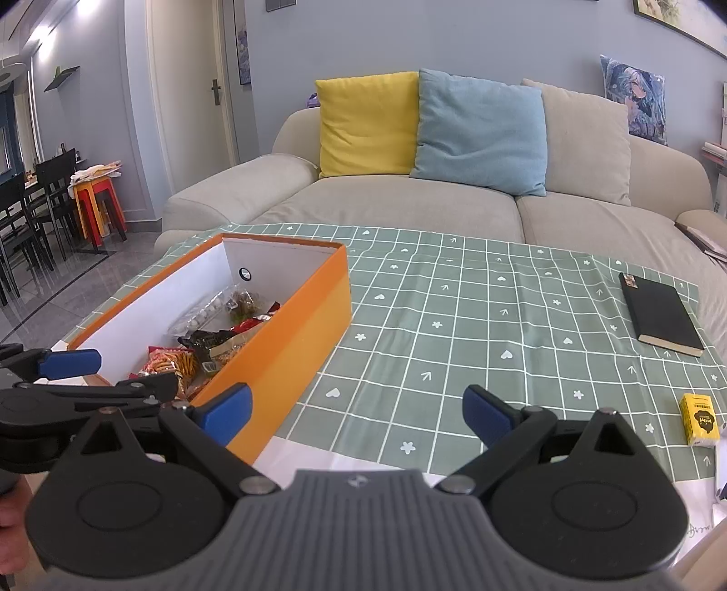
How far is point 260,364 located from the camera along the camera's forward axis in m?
0.29

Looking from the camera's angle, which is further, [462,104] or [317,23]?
[317,23]

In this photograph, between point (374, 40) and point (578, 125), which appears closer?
point (578, 125)

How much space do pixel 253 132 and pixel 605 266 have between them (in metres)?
2.88

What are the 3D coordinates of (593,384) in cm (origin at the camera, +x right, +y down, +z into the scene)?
(28.9, 9.6, 34.0)

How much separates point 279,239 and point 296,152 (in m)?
1.04

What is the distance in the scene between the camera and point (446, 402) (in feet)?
1.15

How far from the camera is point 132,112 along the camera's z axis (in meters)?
1.67

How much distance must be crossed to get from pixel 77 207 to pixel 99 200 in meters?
0.19

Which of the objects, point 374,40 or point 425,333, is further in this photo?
point 374,40

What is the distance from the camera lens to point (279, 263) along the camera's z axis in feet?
1.56

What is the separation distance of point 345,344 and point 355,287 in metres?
0.14

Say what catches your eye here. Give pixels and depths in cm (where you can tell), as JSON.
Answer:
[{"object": "small yellow packet", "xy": [700, 418]}, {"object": "black notebook", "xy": [661, 314]}, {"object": "orange box", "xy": [291, 346], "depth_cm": 33.3}]

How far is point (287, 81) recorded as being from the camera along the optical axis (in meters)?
1.37

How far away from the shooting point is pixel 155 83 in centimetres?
175.5

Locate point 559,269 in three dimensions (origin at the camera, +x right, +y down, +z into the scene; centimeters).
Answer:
(37.9, -7.0, 56.4)

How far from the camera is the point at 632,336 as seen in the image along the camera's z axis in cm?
39.5

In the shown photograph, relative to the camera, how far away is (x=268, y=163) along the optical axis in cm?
117.7
